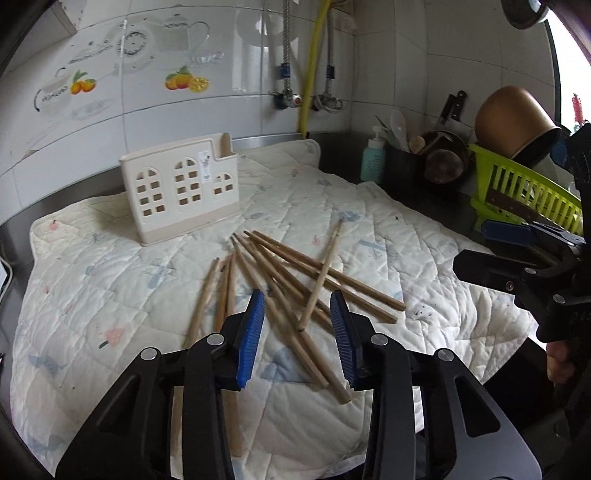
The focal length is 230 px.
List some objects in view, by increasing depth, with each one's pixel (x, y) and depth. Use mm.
- wooden chopstick: [294, 341]; 187 mm
- wooden chopstick: [305, 317]; 202 mm
- wooden chopstick: [221, 314]; 208 mm
- wooden chopstick: [385, 316]; 211 mm
- wooden chopstick: [230, 305]; 218 mm
- wooden chopstick: [376, 294]; 236 mm
- wooden chopstick: [298, 291]; 242 mm
- white plastic basket: [174, 189]; 301 mm
- yellow hose: [305, 108]; 546 mm
- teal pump bottle: [373, 159]; 555 mm

